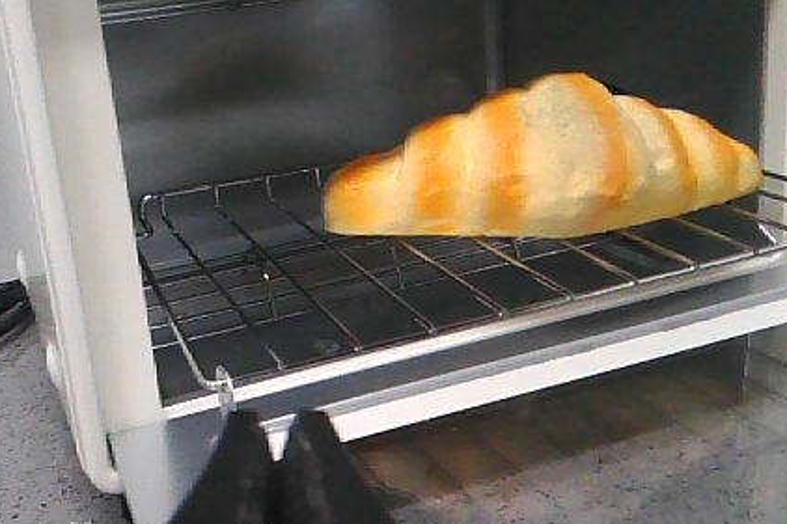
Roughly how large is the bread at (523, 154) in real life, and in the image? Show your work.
Real size ≈ 13.5 cm
Endpoints: (375, 154), (754, 154)
Apparent size = 754 - 375 = 379 px
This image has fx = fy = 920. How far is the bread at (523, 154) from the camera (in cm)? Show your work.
Distance = focal length × real size / apparent size = 920 × 13.5 / 379 = 32.8 cm
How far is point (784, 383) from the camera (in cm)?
34.6
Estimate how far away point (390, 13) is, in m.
0.560
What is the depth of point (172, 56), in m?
0.527
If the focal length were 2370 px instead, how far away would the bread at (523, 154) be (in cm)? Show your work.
Distance = focal length × real size / apparent size = 2370 × 13.5 / 379 = 84.4 cm
